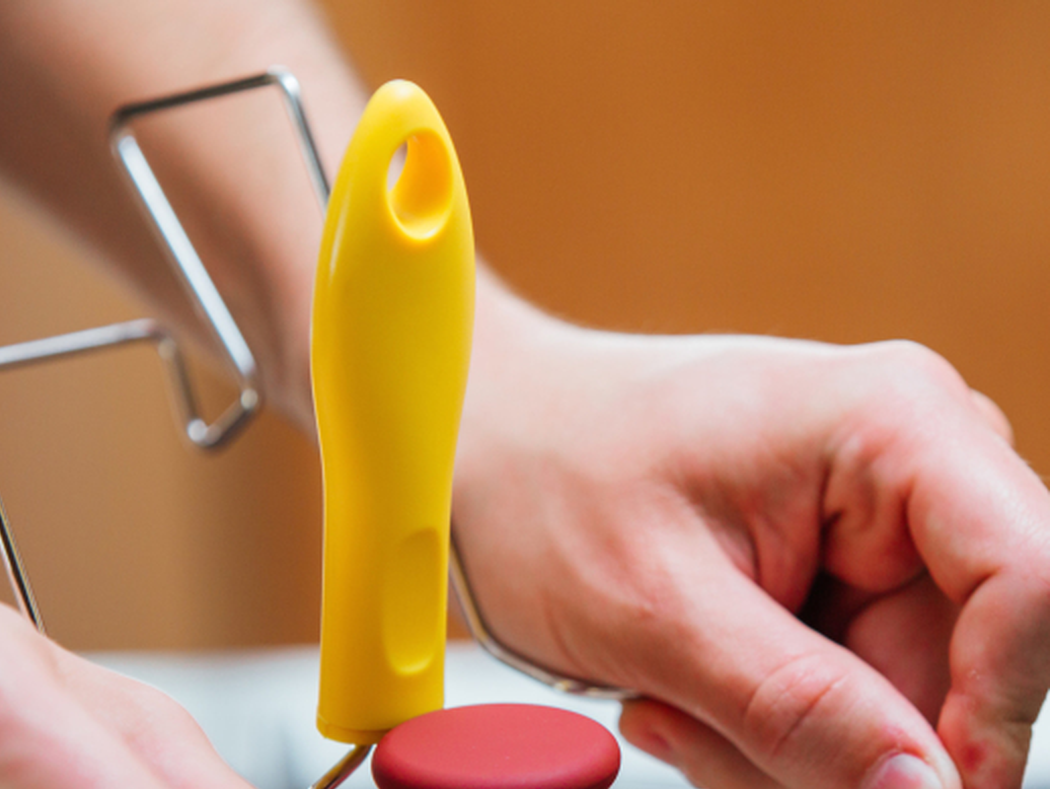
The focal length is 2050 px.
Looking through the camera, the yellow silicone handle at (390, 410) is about 14.1 inches away.
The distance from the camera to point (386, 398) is 14.0 inches.
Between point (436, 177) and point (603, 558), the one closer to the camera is point (436, 177).
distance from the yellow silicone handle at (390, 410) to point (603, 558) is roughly 5.5 inches
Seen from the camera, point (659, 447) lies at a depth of 19.2 inches.
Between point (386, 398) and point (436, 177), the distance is 1.5 inches.
